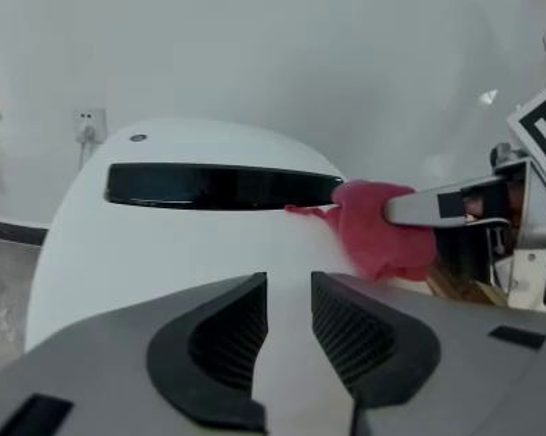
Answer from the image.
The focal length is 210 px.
Operator: camera to the spot at (229, 75) distance pls
Give it in millimeters.
Robot: 381
Operator: camera to the spot at (156, 271) distance pls
Give it in millimeters.
Robot: 154
Operator: camera to the spot at (345, 210) distance pls
Give it in millimeters.
Robot: 208
Operator: camera to the spot at (339, 139) distance pls
Give it in millimeters.
Robot: 576
Operator: camera to the spot at (310, 107) distance pls
Give it in millimeters.
Robot: 482
